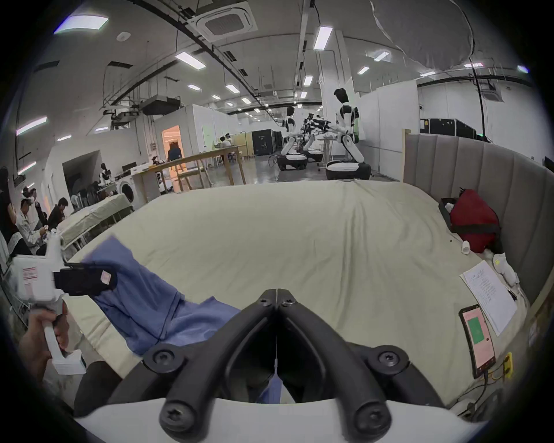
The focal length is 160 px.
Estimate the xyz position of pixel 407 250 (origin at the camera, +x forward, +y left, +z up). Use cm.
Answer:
(34.6, -35.2, -7.7)

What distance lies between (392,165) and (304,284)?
9.929 ft

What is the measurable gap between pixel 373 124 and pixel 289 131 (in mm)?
1816

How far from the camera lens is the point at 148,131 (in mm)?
5145

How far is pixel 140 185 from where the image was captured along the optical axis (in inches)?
77.81

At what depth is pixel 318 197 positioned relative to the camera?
0.758 m

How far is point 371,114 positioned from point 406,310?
11.943 feet

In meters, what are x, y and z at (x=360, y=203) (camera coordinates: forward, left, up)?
(0.649, -0.362, 0.081)

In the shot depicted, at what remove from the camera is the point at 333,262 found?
36.4 cm

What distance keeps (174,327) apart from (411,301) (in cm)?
45.0

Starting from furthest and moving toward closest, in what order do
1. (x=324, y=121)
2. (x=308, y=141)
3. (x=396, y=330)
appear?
(x=308, y=141)
(x=324, y=121)
(x=396, y=330)

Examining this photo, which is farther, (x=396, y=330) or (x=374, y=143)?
(x=374, y=143)

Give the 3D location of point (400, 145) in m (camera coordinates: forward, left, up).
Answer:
(1.979, -2.016, 1.240)

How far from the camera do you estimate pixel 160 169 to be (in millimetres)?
1829

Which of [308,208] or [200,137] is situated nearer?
[308,208]

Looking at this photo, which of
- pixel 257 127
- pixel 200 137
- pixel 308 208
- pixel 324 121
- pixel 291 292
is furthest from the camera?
pixel 257 127

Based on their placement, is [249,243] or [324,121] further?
[324,121]

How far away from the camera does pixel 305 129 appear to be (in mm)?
3245

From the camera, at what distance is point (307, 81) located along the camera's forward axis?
16.349ft

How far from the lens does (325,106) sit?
452.0 centimetres

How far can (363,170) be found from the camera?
2.118 m

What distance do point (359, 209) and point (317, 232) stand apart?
9.68 inches

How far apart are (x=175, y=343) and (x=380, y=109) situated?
365.0cm
